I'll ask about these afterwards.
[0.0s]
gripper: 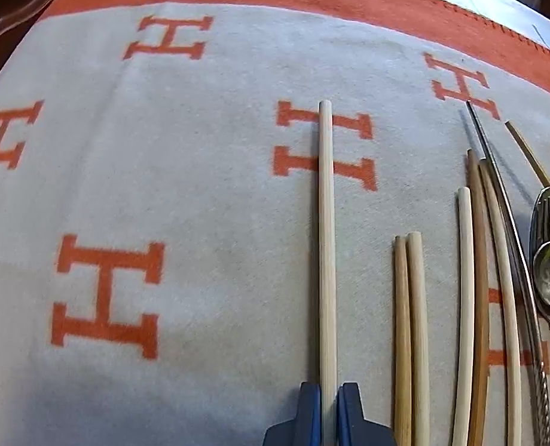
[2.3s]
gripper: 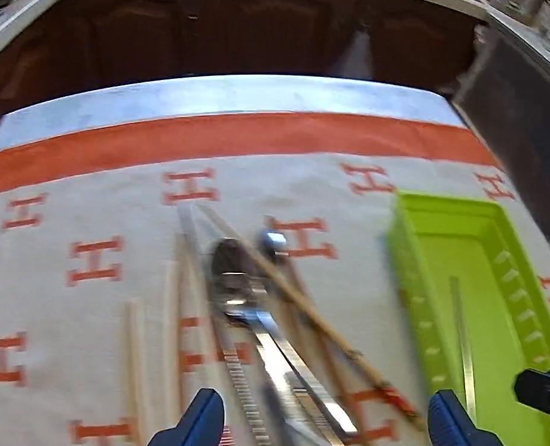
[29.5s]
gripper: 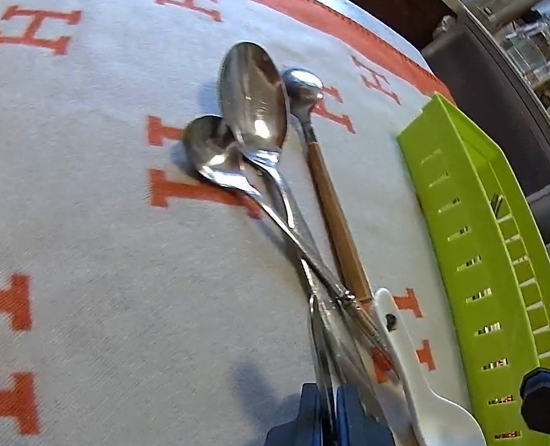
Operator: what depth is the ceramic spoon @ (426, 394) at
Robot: 13.1 cm.
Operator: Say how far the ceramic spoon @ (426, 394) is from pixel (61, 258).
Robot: 14.6 cm.
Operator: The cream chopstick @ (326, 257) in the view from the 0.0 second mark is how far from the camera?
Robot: 13.9 cm.
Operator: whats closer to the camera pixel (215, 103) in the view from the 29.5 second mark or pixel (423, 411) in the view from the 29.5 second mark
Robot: Pixel (423, 411) in the view from the 29.5 second mark.
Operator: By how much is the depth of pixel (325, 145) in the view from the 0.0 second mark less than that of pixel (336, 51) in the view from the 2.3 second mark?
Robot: 75.2 cm.
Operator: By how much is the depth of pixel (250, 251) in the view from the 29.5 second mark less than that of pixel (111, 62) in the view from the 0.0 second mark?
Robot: 4.0 cm.
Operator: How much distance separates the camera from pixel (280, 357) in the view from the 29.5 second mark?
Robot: 12.2 cm.
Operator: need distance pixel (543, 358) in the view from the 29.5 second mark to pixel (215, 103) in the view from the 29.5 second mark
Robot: 28.6 cm.
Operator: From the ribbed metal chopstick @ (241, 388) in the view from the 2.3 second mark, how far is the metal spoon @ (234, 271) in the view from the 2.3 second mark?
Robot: 8.5 cm.
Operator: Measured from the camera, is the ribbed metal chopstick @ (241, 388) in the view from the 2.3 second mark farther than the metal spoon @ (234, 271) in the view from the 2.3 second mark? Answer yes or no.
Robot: No.
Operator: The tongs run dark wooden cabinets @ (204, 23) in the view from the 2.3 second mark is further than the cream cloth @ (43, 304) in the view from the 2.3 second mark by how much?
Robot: 55.7 cm.
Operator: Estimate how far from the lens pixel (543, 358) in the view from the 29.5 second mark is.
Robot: 21.4 cm.
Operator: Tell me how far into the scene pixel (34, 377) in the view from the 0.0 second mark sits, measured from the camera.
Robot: 11.2 cm.
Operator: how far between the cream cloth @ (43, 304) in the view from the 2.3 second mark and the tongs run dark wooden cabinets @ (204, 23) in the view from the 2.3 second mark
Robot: 78.6 cm.
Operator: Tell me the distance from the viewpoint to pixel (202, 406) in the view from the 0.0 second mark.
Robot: 11.5 cm.
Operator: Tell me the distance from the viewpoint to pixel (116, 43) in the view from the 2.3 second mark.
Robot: 79.5 cm.
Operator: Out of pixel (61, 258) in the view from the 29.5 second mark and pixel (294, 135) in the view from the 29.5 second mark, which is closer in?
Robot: Pixel (61, 258) in the view from the 29.5 second mark.
